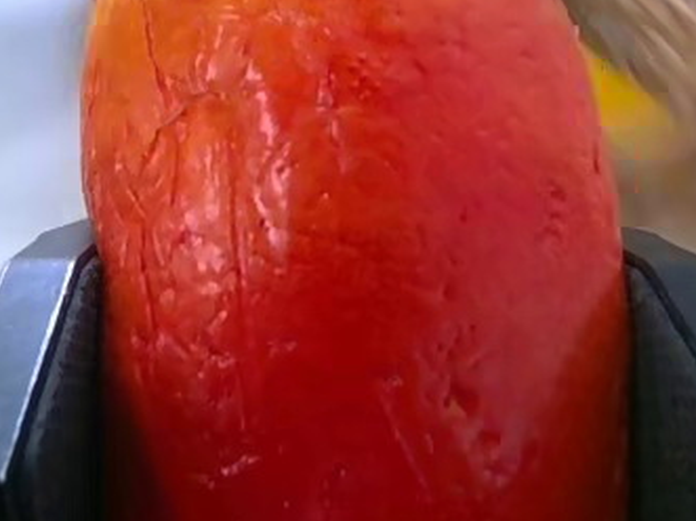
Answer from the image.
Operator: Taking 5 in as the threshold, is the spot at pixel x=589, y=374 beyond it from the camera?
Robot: no
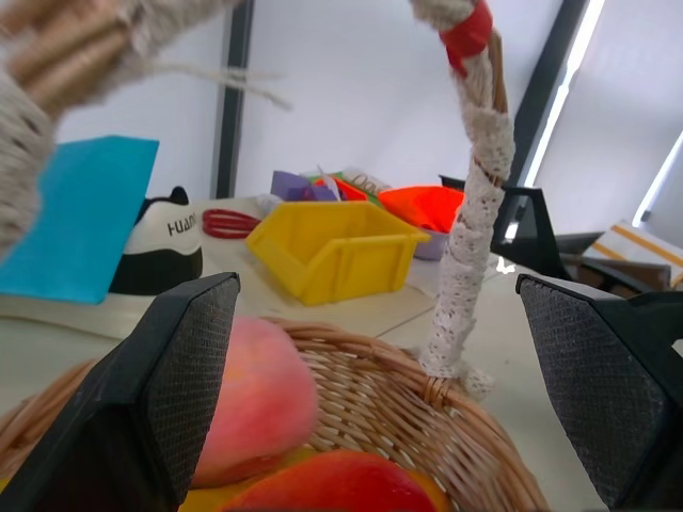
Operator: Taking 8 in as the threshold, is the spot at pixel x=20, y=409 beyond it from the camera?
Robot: no
